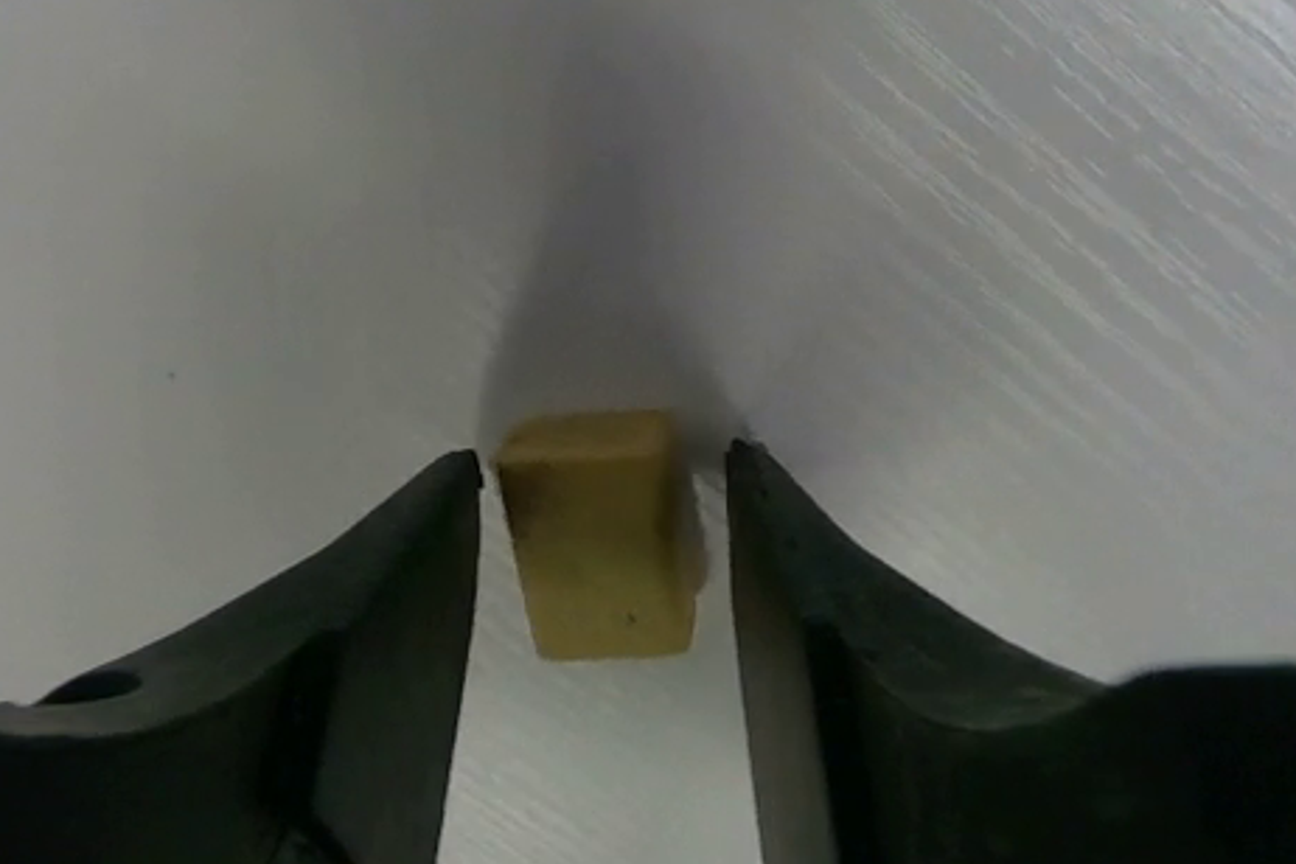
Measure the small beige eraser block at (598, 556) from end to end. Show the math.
Actual size ≈ 3.5 cm
Opposite edges: (583, 413), (610, 658)
Size in pixels = √((610 - 583)² + (658 - 413)²) = 246 px
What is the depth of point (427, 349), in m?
0.154
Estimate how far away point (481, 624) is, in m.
0.171
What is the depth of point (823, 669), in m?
0.077
